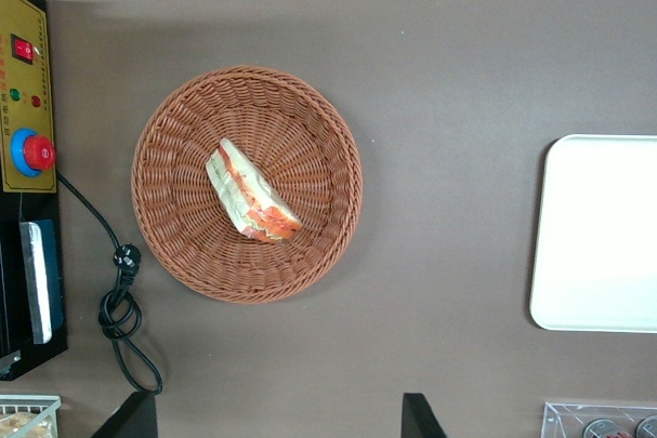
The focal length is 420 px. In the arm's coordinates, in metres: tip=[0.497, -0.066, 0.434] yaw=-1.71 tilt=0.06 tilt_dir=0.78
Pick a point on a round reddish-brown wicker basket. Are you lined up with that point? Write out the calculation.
Round reddish-brown wicker basket: at (180, 249)
Spot straight below the gripper: (317, 268)
Offset right in the picture ≈ -0.186 m
Offset up in the picture ≈ 0.025 m
Picture right, in the arm's axes = (cos(yaw), sin(yaw)) = (cos(-1.71), sin(-1.71)) = (-0.139, -0.990)
Picture up, in the arm's axes = (-sin(yaw), cos(yaw)) = (0.990, -0.139)
Move = offset right × picture right + offset up × picture up = -0.186 × (-0.139, -0.990) + 0.025 × (0.990, -0.139) = (0.051, 0.181) m
Target = tip + move = (0.497, -0.066) + (0.051, 0.181) = (0.548, 0.115) m
Distance to move = √(0.051² + 0.181²) = 0.188 m
Lined up (within 0.02 m)? 0.188 ≥ 0.02, so no
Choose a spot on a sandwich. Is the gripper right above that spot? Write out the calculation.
Sandwich: at (252, 195)
Spot straight below the gripper: (317, 268)
Offset right in the picture ≈ -0.068 m
Offset up in the picture ≈ 0.091 m
Picture right, in the arm's axes = (cos(yaw), sin(yaw)) = (cos(-1.71), sin(-1.71)) = (-0.139, -0.990)
Picture up, in the arm's axes = (-sin(yaw), cos(yaw)) = (0.990, -0.139)
Move = offset right × picture right + offset up × picture up = -0.068 × (-0.139, -0.990) + 0.091 × (0.990, -0.139) = (0.100, 0.055) m
Target = tip + move = (0.497, -0.066) + (0.100, 0.055) = (0.597, -0.011) m
Distance to move = √(0.100² + 0.055²) = 0.114 m
Lined up (within 0.02 m)? 0.114 ≥ 0.02, so no
